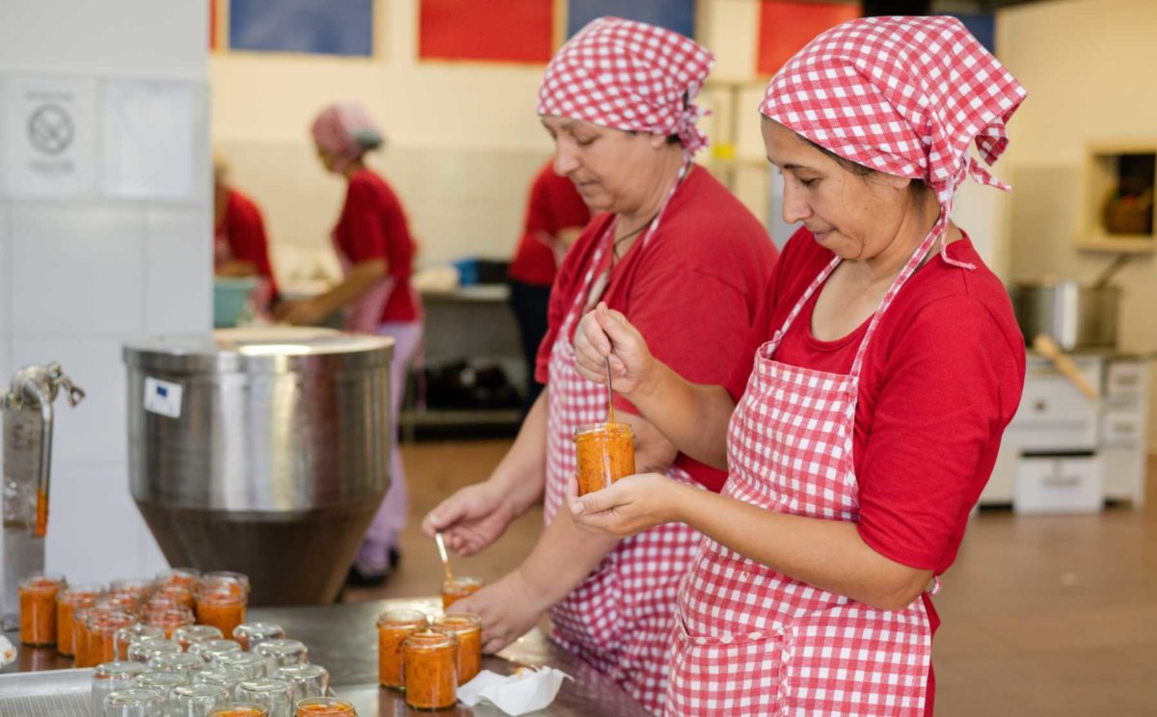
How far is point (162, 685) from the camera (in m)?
1.599
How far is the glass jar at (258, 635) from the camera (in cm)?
187.0
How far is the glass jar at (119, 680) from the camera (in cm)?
162.2
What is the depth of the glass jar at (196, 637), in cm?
185.2
